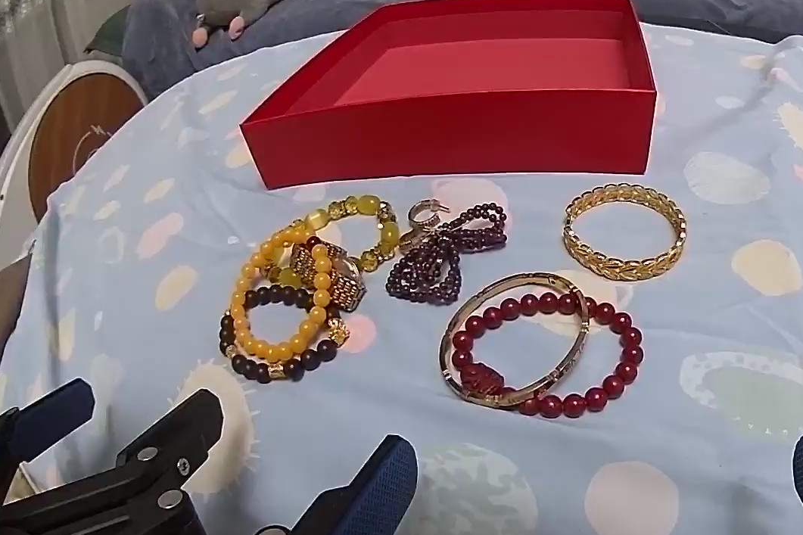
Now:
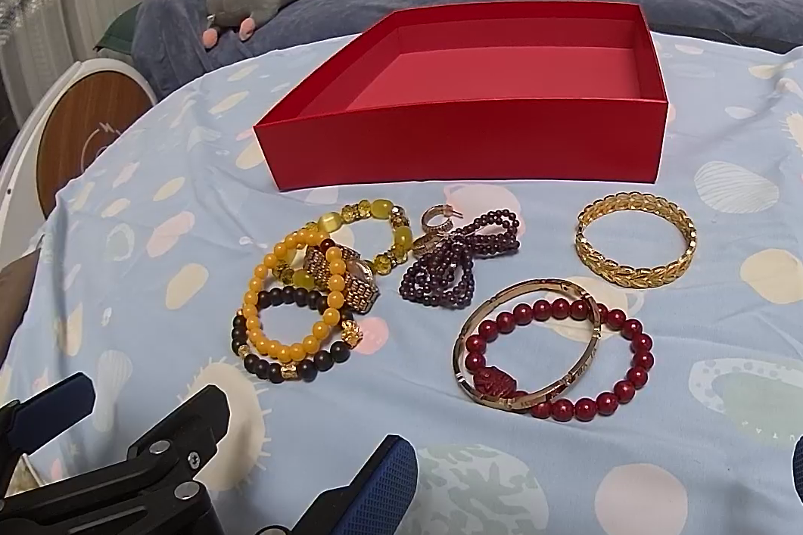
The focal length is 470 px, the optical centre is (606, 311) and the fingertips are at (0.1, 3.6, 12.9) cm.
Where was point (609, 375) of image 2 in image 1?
[598, 370]
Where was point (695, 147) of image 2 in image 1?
[685, 138]
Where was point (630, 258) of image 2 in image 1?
[618, 251]
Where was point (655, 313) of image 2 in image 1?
[644, 306]
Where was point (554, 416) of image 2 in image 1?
[542, 413]
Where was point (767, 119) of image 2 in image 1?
[757, 109]
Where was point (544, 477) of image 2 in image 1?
[533, 476]
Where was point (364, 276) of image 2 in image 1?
[350, 273]
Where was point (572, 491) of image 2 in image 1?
[561, 490]
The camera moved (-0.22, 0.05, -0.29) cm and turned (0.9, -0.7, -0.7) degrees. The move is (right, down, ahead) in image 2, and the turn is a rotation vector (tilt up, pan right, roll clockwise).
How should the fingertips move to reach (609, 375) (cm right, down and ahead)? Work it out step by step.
In image 1: (598, 370)
Lens distortion: small
Corrected for the turn = (598, 370) rotated by (-0.9, 0.7, 0.7) degrees = (603, 377)
Shift in x = 603 - 609 = -6 px, too small to triangulate
Depth by eye ≈ 17.1 cm
Right of the camera = (x - centre x) · depth / focal length = (609 - 606) · 17.1 / 470 = 0.1 cm
Down from the camera = (y - centre y) · depth / focal length = (375 - 311) · 17.1 / 470 = 2.3 cm
Offset = (right, down, depth) - fingertips = (0.1, 2.3, 17.1) - (0.1, 3.6, 12.9) = (0.0, -1.3, 4.2) cm
Would closing now pinch that exact spot? no
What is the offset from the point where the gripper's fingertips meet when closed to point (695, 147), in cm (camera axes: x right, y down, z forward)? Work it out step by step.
In image 1: (685, 138)
Lens distortion: small
Corrected for the turn = (685, 138) rotated by (-0.9, 0.7, 0.7) degrees = (693, 147)
Shift in x = 693 - 695 = -2 px, too small to triangulate
Depth by eye ≈ 27.9 cm
Right of the camera ≈ 5.6 cm
Down from the camera ≈ -10.3 cm
Offset = (right, down, depth) - fingertips = (5.6, -10.3, 27.9) - (0.1, 3.6, 12.9) = (5.5, -13.9, 15.0) cm
Would closing now pinch that exact spot? no
